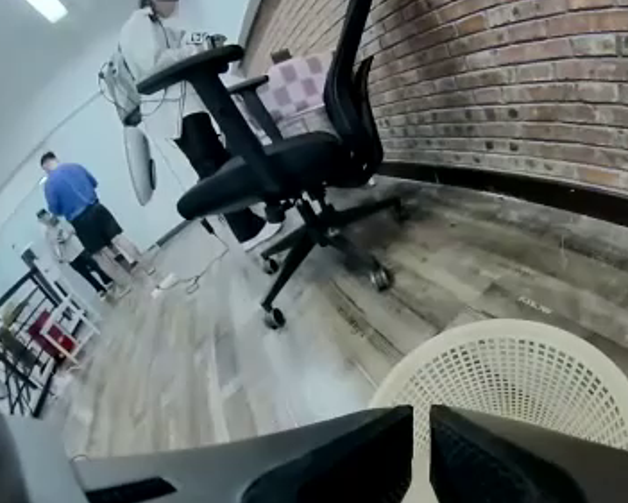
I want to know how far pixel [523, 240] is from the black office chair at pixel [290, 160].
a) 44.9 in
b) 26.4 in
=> b)
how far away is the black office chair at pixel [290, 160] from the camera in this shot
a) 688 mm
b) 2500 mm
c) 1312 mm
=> a)
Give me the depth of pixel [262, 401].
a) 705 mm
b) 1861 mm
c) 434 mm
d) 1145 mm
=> a)
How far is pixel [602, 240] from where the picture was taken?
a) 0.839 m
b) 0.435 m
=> b)
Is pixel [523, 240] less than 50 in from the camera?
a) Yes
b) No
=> a)
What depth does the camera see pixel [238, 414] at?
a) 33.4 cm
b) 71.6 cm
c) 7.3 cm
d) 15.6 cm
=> b)
